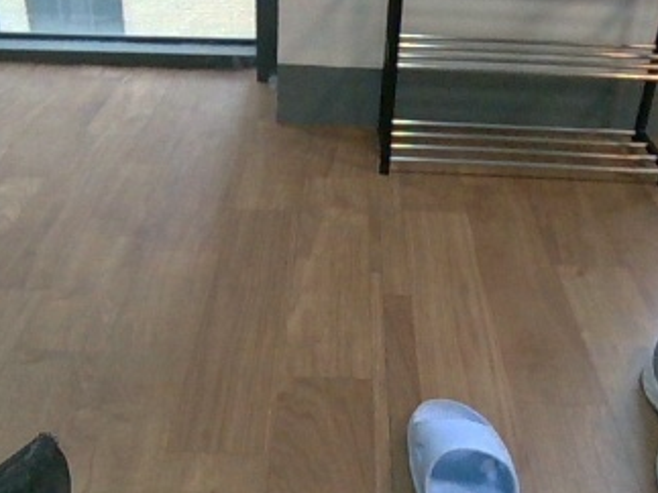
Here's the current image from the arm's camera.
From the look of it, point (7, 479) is 3 inches from the camera.
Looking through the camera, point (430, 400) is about 35 inches away.
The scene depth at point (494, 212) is 51 inches.
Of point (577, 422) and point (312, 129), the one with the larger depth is point (312, 129).
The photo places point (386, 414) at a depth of 34 inches.
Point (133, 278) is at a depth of 43 inches.
